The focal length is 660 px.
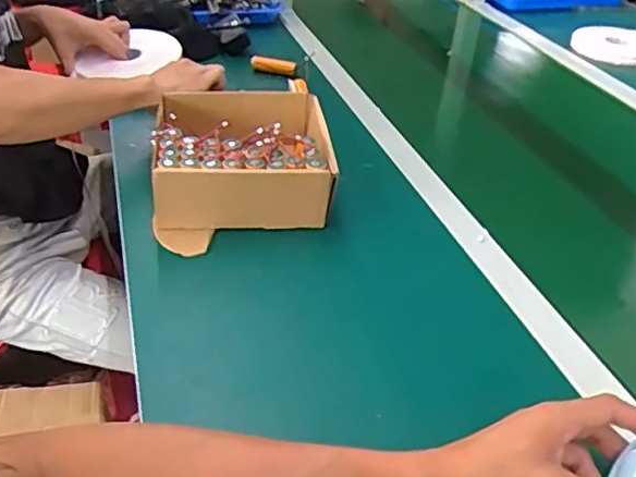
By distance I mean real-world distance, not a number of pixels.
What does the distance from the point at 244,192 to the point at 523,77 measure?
3.857 feet

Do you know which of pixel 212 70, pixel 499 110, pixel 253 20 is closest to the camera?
pixel 212 70

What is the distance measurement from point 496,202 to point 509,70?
0.580 m

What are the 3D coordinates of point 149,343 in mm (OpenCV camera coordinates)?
(-156, 98, 605)

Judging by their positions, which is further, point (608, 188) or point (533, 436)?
point (608, 188)

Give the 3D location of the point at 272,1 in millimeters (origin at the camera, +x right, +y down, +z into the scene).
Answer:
(-89, -464, 1287)

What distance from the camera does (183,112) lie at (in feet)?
2.657

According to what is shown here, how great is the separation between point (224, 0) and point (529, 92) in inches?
33.50

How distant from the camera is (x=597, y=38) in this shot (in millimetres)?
1278

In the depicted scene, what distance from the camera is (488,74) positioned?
160.4 cm

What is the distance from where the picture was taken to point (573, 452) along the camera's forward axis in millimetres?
469

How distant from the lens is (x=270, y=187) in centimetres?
67.7

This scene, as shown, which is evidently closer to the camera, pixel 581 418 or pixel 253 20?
pixel 581 418

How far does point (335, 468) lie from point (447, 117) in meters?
1.468

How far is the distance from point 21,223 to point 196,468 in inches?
25.63

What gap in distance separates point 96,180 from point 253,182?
1.674 ft

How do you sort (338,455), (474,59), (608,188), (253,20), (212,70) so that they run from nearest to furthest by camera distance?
(338,455) → (212,70) → (253,20) → (474,59) → (608,188)

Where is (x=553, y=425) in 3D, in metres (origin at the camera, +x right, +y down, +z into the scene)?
(0.150, 0.119, 0.428)

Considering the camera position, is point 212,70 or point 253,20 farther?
point 253,20

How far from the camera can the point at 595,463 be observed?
474mm

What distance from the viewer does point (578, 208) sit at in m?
2.099

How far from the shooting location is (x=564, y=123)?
1.807 metres

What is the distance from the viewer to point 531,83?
1661 millimetres
